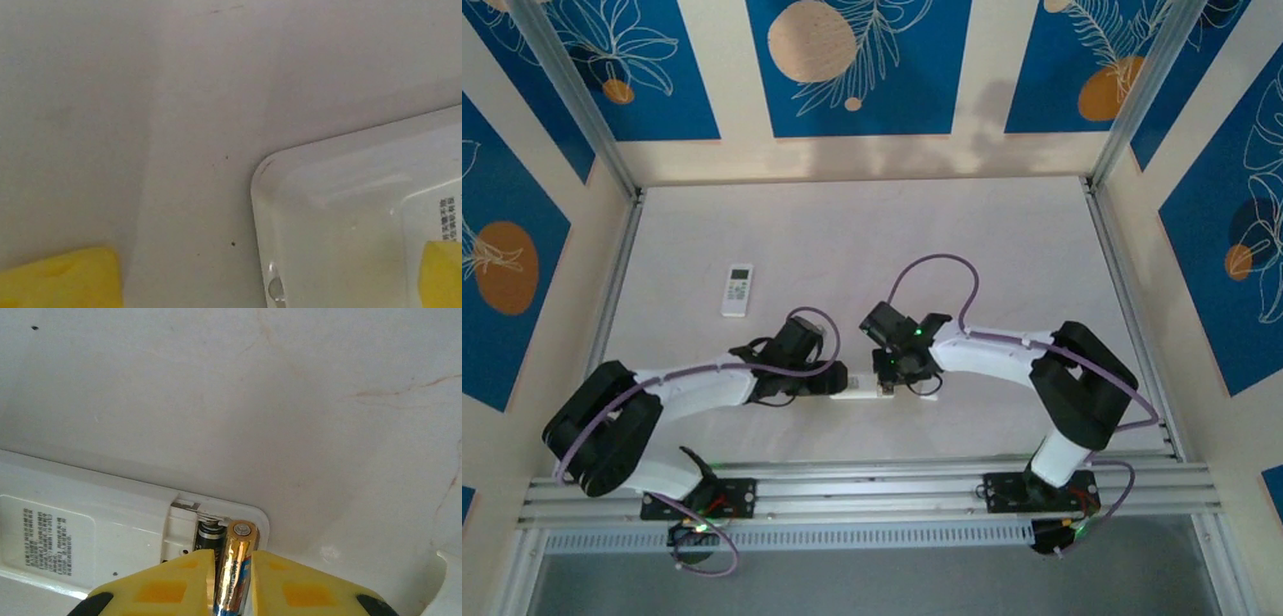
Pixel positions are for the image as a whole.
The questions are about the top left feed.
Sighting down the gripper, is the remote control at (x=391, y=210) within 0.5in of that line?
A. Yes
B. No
B.
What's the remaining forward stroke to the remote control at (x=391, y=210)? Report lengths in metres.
0.007m
